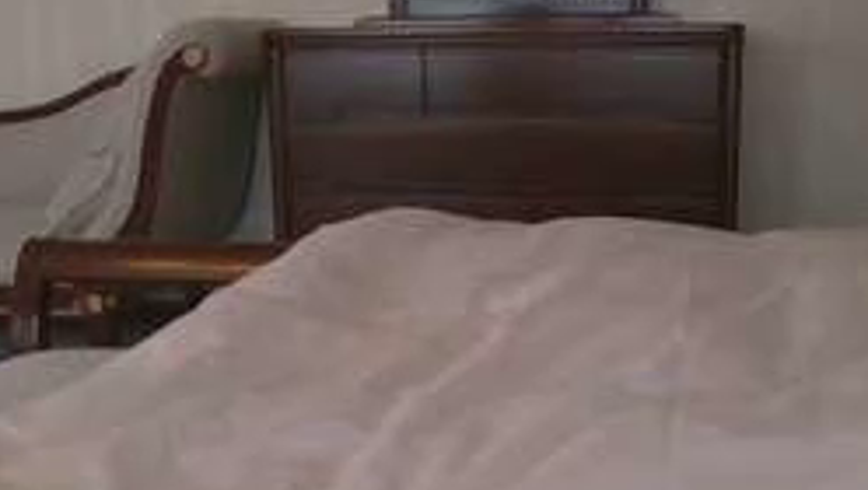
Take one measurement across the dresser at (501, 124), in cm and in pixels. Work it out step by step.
Actual size: about 111.2 cm
Opposite edges: (275, 130), (736, 119)
Apparent size = sqrt((736 - 275)^2 + (130 - 119)^2) = 461 px
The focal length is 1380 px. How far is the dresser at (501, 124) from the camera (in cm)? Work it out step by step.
Distance from the camera = focal length * actual size / apparent size = 1380 * 111.2 / 461 = 332.9 cm
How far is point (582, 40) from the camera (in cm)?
321.5
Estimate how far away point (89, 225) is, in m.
3.31
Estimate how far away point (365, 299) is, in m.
1.42
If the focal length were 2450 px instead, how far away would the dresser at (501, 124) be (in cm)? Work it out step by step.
Distance from the camera = focal length * actual size / apparent size = 2450 * 111.2 / 461 = 591.0 cm
